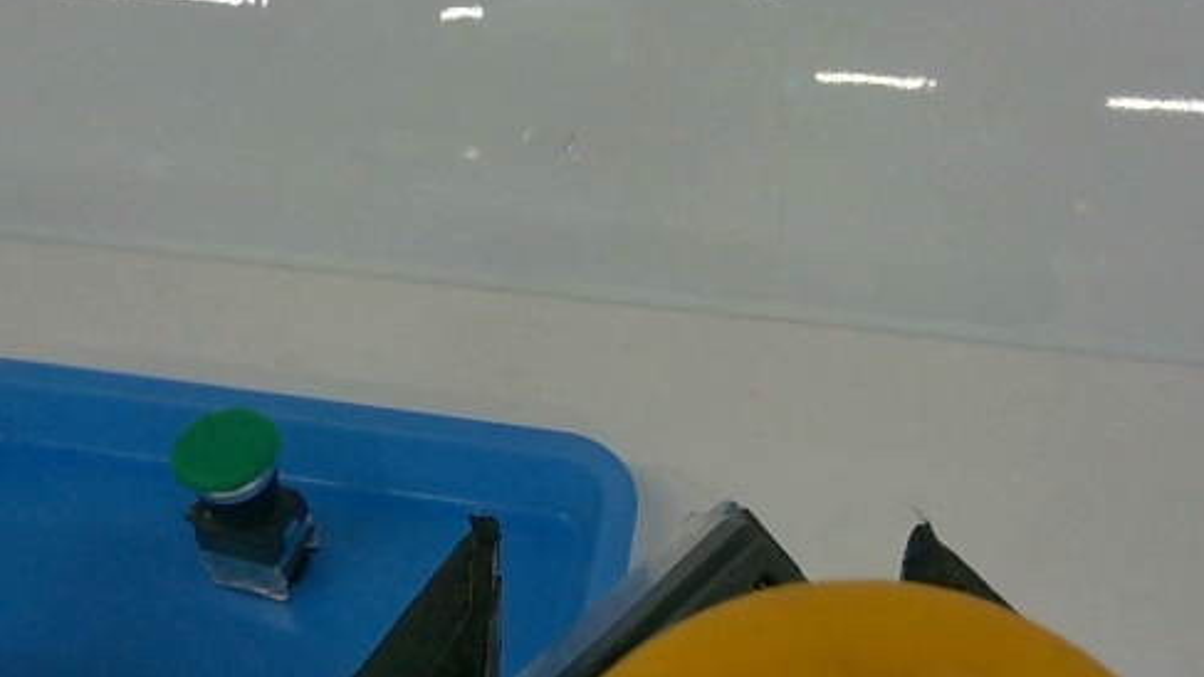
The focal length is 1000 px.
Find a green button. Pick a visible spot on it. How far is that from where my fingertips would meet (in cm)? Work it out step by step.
Where the fingertips would meet: at (694, 575), depth ≈ 10.1 cm
Green button: at (226, 448), depth ≈ 35.5 cm
Forward = object depth - fingertip depth = 35.5 - 10.1 = 25.4 cm
Right of the fingertips ≈ -14.3 cm
Down from the fingertips ≈ 1.2 cm
Distance = √(forward² + right² + down²) = √(25.4² + (-14.3)² + 1.2²) = 29.2 cm
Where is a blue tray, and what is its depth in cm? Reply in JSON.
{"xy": [6, 581], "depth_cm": 40.1}
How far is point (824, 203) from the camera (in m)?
0.534
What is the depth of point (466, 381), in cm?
49.6
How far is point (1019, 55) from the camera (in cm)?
49.8
